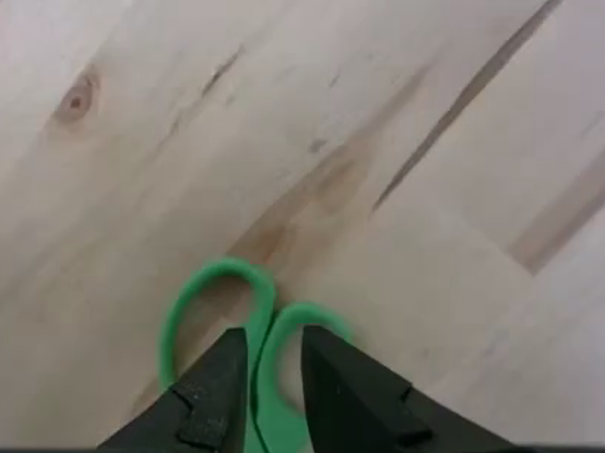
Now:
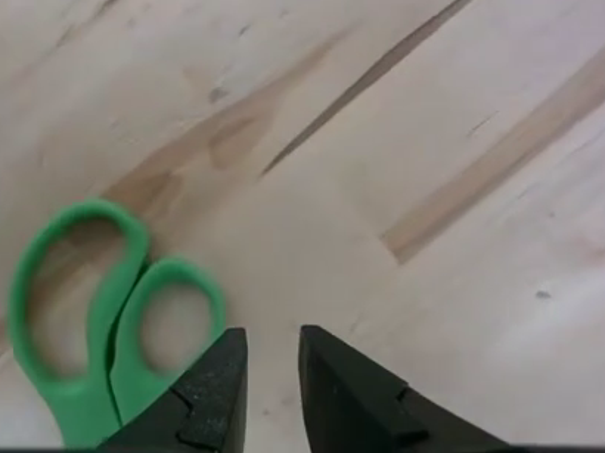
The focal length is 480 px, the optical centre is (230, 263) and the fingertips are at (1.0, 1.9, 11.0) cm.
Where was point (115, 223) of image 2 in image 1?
[242, 278]
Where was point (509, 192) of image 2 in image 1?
out of view
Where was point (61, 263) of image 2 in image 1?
[198, 320]
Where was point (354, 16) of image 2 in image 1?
[439, 45]
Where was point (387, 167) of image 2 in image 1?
[501, 180]
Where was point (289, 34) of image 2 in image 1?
[378, 75]
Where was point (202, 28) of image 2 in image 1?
[295, 90]
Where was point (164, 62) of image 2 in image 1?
[265, 128]
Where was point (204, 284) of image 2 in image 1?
[332, 323]
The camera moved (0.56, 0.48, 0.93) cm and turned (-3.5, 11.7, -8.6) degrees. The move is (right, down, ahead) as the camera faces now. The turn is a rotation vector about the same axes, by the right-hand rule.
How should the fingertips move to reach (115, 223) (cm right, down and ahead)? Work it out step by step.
Same point in image 1: (242, 278)
Lens distortion: small
Without the rotation = (242, 278) rotated by (3.5, -11.7, 8.6) degrees = (143, 243)
Disparity in x = 143 − 115 = 28 px
Pixels from centre = 143 − 230 = -87 px
Depth = (focal length × move right − pixels from centre × move ahead) ÷ disparity = (480 × 0.56 − (-87) × 0.93) ÷ 28 = (268.8 − (-80.91)) ÷ 28 = 349.71 ÷ 28 = 12.5 cm
Right of the camera = (x − centre x) × depth ÷ focal length = (115 − 230) × 12.5 ÷ 480 = -3.0 cm
Down from the camera = (y − centre y) × depth ÷ focal length = (223 − 263) × 12.5 ÷ 480 = -1.0 cm
From the fingertips = (right, down, depth) − fingertips = (-3.0, -1.0, 12.5) − (1.0, 1.9, 11.0) = (-4.0, -2.9, 1.5) cm
Between the fingers? no
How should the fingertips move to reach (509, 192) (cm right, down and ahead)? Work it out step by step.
Same point in image 1: out of view, so can't triangulate
Estimated depth ≈ 12.9 cm
Right of the camera = (x − centre x) × depth ÷ focal length = (509 − 230) × 12.9 ÷ 480 = 7.5 cm
Down from the camera = (y − centre y) × depth ÷ focal length = (192 − 263) × 12.9 ÷ 480 = -1.9 cm
From the fingertips = (right, down, depth) − fingertips = (7.5, -1.9, 12.9) − (1.0, 1.9, 11.0) = (6.5, -3.8, 1.9) cm
Between the fingers? no
